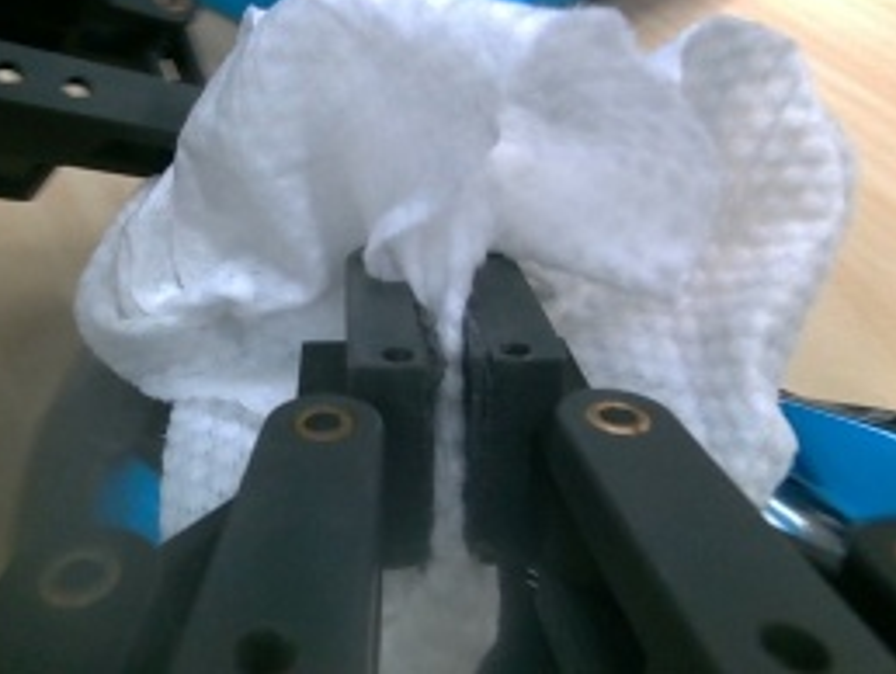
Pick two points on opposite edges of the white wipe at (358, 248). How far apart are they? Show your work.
Physical size ≈ 9.7 cm
Endpoints: (92, 264), (844, 220)
Apparent size = √((844 − 92)² + (264 − 220)²) = 753 px
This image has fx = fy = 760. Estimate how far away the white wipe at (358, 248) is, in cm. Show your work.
Depth = focal length × physical size ÷ apparent size = 760 × 9.7 ÷ 753 = 9.8 cm
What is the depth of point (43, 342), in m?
0.160
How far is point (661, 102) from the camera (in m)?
0.092
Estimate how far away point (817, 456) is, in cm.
9.4
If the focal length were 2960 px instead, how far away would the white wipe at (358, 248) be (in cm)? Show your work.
Depth = focal length × physical size ÷ apparent size = 2960 × 9.7 ÷ 753 = 38.1 cm
